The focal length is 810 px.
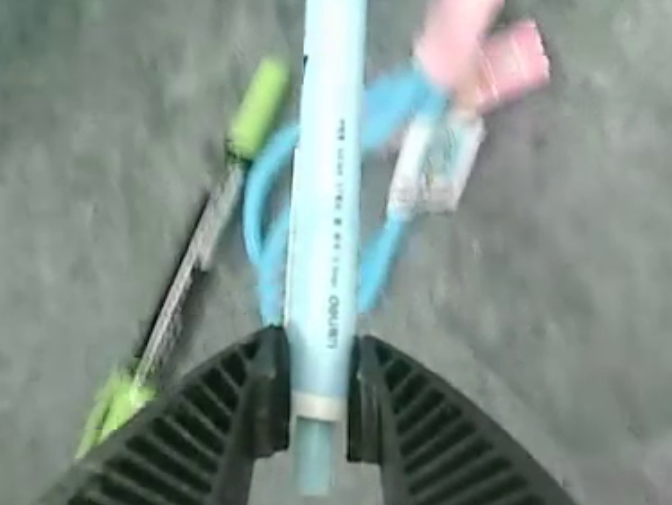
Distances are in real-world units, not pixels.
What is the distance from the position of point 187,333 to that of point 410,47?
110 mm

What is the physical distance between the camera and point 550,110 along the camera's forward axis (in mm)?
250

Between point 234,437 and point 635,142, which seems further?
point 635,142

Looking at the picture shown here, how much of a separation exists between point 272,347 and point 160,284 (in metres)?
0.129

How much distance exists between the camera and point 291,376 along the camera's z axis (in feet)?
0.435

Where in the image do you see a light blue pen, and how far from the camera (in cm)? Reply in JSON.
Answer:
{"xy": [327, 121], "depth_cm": 13.9}

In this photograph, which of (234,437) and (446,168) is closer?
(234,437)

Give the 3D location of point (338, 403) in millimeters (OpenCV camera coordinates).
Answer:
(0, 24, 132)

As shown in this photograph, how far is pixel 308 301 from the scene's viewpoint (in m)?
0.135

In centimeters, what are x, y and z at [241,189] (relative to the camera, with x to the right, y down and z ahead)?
(-2.8, -1.9, 24.6)

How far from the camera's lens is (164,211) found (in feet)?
0.801

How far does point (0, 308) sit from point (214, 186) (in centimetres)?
7.2

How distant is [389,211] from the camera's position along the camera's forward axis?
0.815ft

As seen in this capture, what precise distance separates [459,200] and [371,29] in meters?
0.059

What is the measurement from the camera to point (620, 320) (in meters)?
0.258

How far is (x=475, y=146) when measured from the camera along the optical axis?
249 millimetres

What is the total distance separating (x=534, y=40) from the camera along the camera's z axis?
0.243 meters
